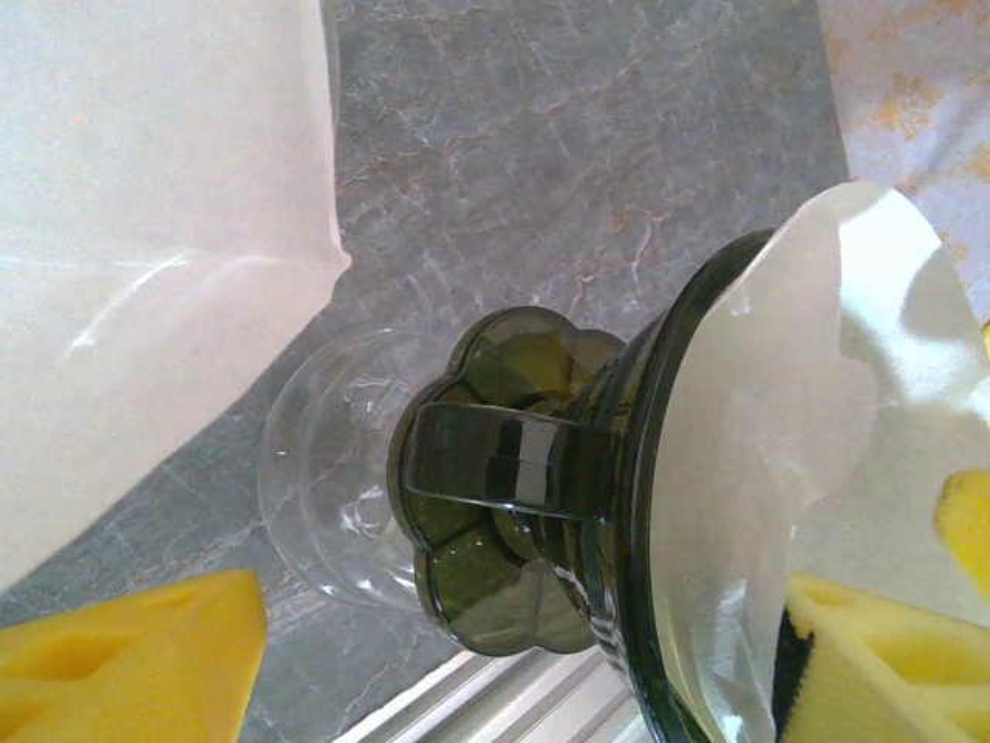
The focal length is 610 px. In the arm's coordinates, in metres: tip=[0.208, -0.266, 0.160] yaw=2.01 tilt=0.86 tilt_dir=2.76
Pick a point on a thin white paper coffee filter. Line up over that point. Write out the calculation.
Thin white paper coffee filter: pixel (785, 457)
Where the gripper would land: (218, 509)
Gap right in the image ≈ 0.023 m
Gap up in the image ≈ 0.021 m
Image right, in the arm's axes = (cos(yaw), sin(yaw)) = (cos(2.01), sin(2.01)) = (-0.425, 0.905)
Image up, in the arm's axes = (-sin(yaw), cos(yaw)) = (-0.905, -0.425)
Move = gap right · image right + gap up · image up = 0.023 · (-0.425, 0.905) + 0.021 · (-0.905, -0.425) = (-0.029, 0.012) m
New position = tip + move = (0.208, -0.266) + (-0.029, 0.012) = (0.179, -0.254) m
Distance to move = √((-0.029)² + 0.012²) = 0.031 m
Lined up to begin with (within 0.02 m)? 0.031 ≥ 0.02, so no
